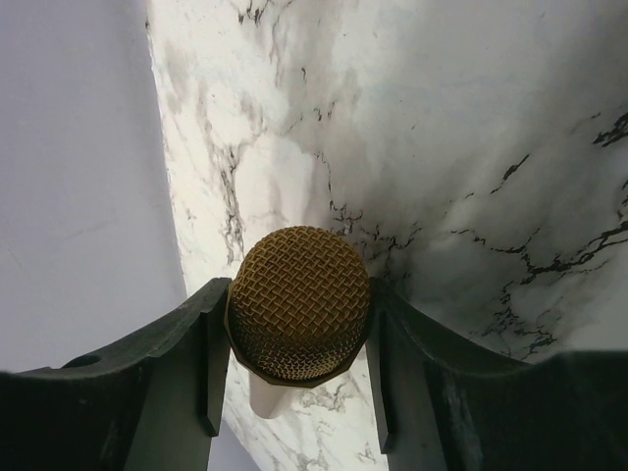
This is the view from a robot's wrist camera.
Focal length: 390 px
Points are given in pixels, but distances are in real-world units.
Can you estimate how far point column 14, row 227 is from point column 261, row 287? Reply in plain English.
0.206 m or so.
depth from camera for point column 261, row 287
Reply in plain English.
Maybe 0.118 m.
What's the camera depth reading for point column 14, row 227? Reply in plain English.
Depth: 0.234 m.
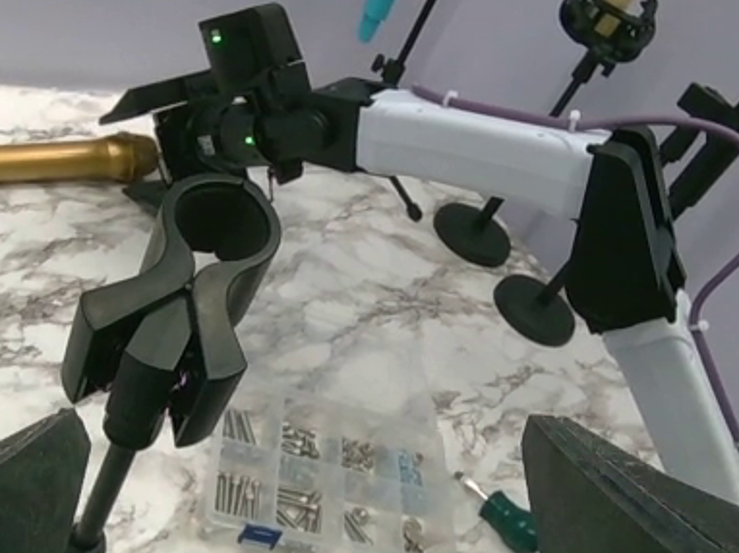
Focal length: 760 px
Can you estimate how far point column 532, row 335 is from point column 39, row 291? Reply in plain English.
0.547 m or so.
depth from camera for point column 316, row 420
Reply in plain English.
Maybe 0.658 m.
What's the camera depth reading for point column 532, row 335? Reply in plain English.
Depth: 0.902 m.
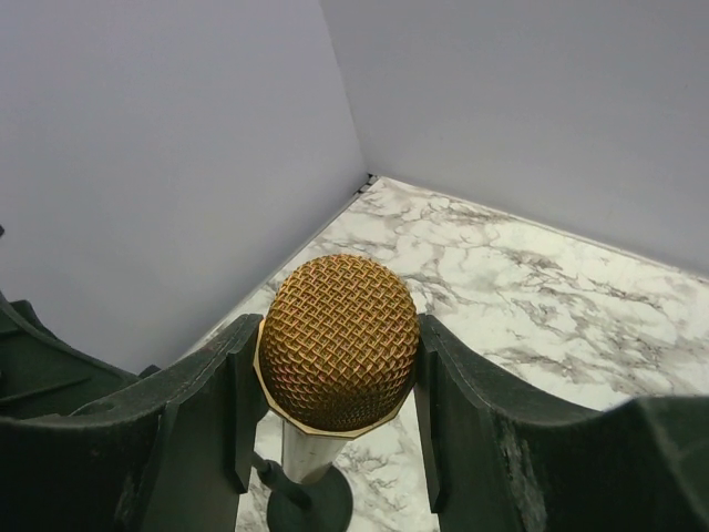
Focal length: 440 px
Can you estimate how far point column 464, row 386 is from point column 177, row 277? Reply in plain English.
0.732 m or so.
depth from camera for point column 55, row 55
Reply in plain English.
Maybe 0.514 m.
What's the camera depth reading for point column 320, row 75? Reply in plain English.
Depth: 0.820 m.
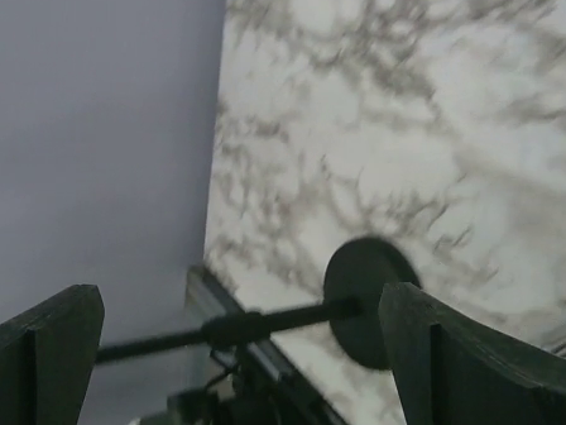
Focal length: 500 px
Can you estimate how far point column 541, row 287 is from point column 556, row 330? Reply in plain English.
0.025 m or so.
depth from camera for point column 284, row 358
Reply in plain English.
Maybe 0.543 m.
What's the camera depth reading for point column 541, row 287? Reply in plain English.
Depth: 0.290 m.
